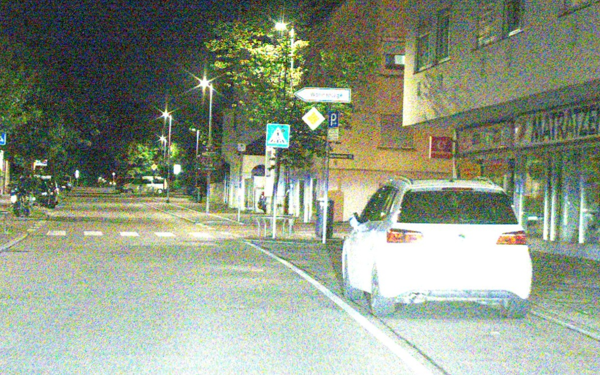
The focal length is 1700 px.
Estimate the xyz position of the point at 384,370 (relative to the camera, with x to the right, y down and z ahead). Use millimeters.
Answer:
(706, 1515, 14161)

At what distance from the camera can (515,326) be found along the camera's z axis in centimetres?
1849

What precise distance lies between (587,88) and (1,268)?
1098cm

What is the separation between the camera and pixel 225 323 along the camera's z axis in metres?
18.5

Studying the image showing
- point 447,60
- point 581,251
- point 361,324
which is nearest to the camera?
point 361,324

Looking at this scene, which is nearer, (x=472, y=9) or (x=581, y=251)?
(x=581, y=251)

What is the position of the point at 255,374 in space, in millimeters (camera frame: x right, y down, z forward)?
(-359, 1501, 13696)

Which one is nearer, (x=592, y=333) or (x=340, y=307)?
(x=592, y=333)

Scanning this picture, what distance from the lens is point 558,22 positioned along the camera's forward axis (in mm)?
32803

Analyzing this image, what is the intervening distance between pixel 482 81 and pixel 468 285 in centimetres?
2109

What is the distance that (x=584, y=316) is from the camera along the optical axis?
1942 cm

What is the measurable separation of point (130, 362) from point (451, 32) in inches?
1162

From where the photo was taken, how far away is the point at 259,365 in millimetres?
14356

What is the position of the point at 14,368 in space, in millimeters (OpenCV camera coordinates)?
(-2346, 1477, 13883)

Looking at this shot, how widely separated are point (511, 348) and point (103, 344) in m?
3.85

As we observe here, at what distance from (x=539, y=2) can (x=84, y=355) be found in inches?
853

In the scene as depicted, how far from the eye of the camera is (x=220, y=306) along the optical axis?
21.1 meters

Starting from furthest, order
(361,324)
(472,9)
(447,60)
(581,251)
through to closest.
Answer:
(447,60) → (472,9) → (581,251) → (361,324)

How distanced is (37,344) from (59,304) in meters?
4.95

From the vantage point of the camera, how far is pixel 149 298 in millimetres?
22266

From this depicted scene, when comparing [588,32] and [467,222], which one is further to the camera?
[588,32]

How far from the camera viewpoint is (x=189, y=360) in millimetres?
14685

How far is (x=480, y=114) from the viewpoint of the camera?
39.9 m
